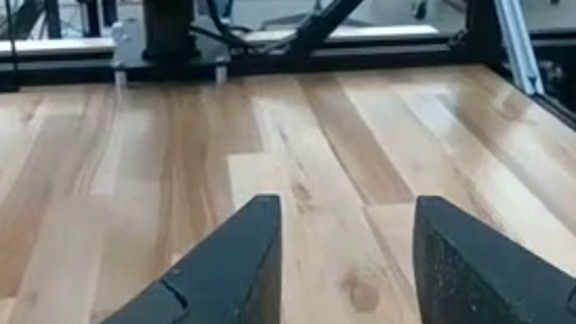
In camera coordinates, point 251,175 has a depth of 53.8 centimeters.
Looking at point 482,127 and point 331,276, the camera sits closer to point 331,276.
The distance between the lens and point 148,169 is 55.1 centimeters.
From point 331,276 to point 148,169 it is 20.1 centimeters.
Point 482,127 lies at a distance from point 76,57 of about 45.7 centimeters.
Seen from the camera, point 520,282 lies at a depth of 7.6 centimeters.
